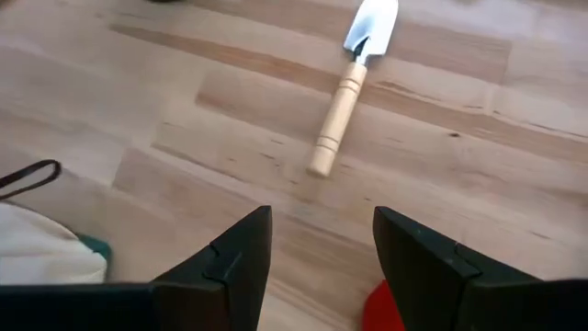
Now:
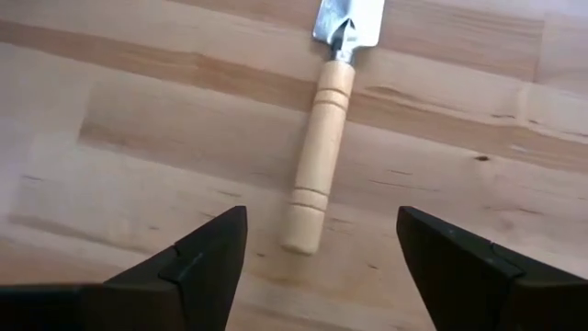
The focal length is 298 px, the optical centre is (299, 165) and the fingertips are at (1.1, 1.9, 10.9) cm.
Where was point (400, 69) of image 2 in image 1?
[401, 71]
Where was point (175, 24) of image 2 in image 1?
[256, 35]
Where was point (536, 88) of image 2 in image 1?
[501, 89]
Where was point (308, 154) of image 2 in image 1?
[329, 118]
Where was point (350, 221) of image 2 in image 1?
[355, 167]
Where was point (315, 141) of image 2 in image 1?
[334, 110]
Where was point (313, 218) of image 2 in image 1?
[328, 154]
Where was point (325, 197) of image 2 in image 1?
[337, 143]
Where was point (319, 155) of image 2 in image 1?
[336, 118]
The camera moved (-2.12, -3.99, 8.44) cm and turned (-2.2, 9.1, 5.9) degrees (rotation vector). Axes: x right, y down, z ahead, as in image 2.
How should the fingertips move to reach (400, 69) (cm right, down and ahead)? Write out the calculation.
Same point in image 1: (401, 71)
Lens distortion: small
With the camera's turn undone = (401, 71) rotated by (2.2, -9.1, -5.9) degrees = (341, 55)
Shift in x = 341 - 400 = -59 px
Pixels from centre = 341 - 299 = 42 px
Depth = (focal length · move right - pixels from centre · move ahead) / shift = (298 · (-2.12) - 42 · 8.44) / (-59) = (-631.76 - 354.48) / (-59) = -986.24 / (-59) = 16.7 cm
Right of the camera = (x - centre x) · depth / focal length = (400 - 299) · 16.7 / 298 = 5.7 cm
Down from the camera = (y - centre y) · depth / focal length = (69 - 165) · 16.7 / 298 = -5.4 cm
Offset = (right, down, depth) - fingertips = (5.7, -5.4, 16.7) - (1.1, 1.9, 10.9) = (4.6, -7.3, 5.8) cm
Is that point where the fingertips would close? no
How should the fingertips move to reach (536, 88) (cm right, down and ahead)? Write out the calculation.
Same point in image 1: (501, 89)
Lens distortion: small
With the camera's turn undone = (501, 89) rotated by (2.2, -9.1, -5.9) degrees = (432, 67)
Shift in x = 432 - 536 = -104 px
Pixels from centre = 432 - 299 = 133 px
Depth = (focal length · move right - pixels from centre · move ahead) / shift = (298 · (-2.12) - 133 · 8.44) / (-104) = (-631.76 - 1122.52) / (-104) = -1754.28 / (-104) = 16.9 cm
Right of the camera ≈ 13.6 cm
Down from the camera ≈ -4.4 cm
Offset = (right, down, depth) - fingertips = (13.6, -4.4, 16.9) - (1.1, 1.9, 10.9) = (12.5, -6.3, 6.0) cm
Is that point where the fingertips would close? no
